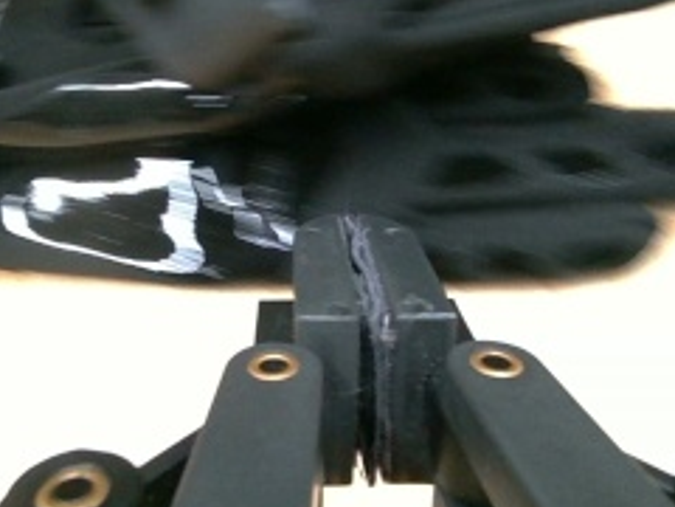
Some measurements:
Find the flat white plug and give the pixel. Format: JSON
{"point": null}
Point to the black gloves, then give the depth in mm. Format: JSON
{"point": [490, 187], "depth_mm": 133}
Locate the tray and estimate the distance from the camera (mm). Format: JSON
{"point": null, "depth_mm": null}
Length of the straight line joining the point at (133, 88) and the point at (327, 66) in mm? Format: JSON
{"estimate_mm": 38}
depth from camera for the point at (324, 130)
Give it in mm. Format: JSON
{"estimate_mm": 143}
